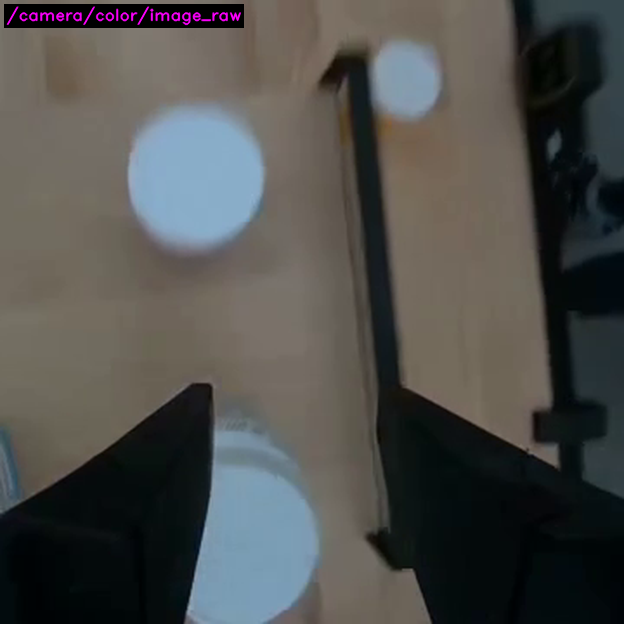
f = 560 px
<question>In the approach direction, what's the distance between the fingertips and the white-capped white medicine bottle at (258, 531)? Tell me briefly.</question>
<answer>About 2.6 cm.</answer>
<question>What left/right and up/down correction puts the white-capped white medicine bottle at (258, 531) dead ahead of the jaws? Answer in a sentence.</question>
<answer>Jog 0.9 cm to the left and 5.1 cm down.</answer>
